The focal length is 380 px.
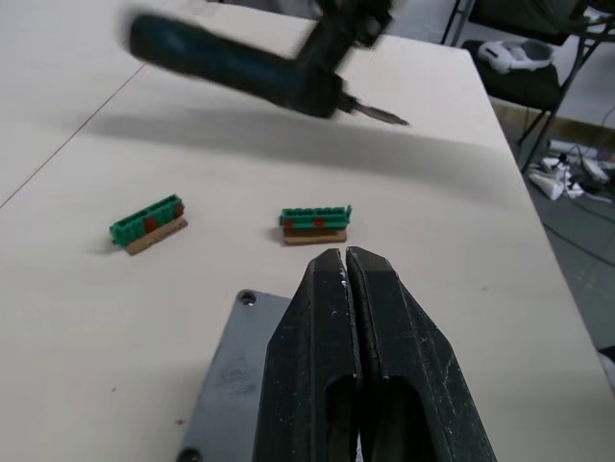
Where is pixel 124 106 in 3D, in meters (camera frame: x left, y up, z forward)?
(0.159, 0.107, 0.323)

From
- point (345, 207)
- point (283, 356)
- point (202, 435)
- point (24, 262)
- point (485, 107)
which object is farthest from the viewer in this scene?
point (485, 107)

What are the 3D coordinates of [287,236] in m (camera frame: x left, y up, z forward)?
(0.013, -0.004, 0.239)

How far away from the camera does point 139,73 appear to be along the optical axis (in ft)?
1.192

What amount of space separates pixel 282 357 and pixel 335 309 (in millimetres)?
13

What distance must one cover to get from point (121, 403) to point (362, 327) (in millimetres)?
141

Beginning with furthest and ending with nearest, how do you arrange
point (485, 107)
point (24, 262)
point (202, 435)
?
point (485, 107) > point (24, 262) > point (202, 435)

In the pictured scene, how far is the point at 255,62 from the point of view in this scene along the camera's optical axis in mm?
252

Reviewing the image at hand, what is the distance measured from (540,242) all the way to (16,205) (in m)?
0.355

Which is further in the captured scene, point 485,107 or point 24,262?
point 485,107

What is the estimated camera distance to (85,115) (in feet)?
1.017

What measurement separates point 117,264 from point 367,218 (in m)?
0.161

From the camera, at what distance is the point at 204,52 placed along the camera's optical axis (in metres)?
0.252

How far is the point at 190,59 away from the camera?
256 millimetres

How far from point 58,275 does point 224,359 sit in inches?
5.11

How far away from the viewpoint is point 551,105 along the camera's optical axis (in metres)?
1.143

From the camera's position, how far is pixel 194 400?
16.3 cm

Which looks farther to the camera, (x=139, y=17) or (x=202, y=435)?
(x=139, y=17)

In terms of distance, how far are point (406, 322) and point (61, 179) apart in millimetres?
271

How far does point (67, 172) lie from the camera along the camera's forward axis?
26.0 centimetres

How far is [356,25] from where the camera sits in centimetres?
23.8

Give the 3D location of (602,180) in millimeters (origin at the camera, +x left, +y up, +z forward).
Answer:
(-1061, 181, 1337)
